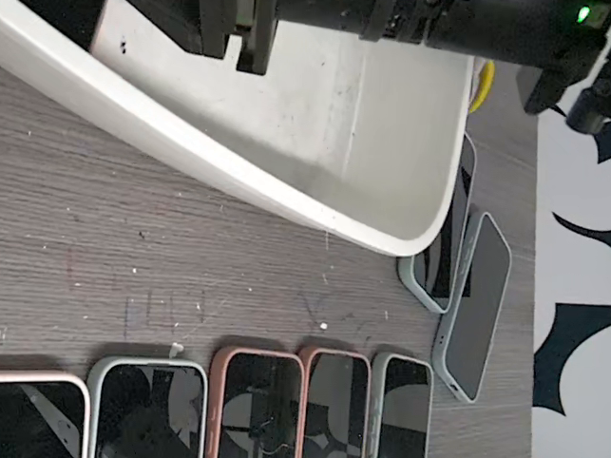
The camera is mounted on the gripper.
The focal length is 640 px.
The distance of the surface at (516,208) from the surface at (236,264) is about 17.0 inches.
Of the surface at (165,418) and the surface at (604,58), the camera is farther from the surface at (165,418).
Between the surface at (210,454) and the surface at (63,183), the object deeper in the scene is the surface at (210,454).
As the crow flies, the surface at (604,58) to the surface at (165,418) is 8.9 inches.
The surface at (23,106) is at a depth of 10.3 inches.
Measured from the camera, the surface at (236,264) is 14.7 inches away.
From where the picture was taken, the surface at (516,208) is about 28.9 inches away.
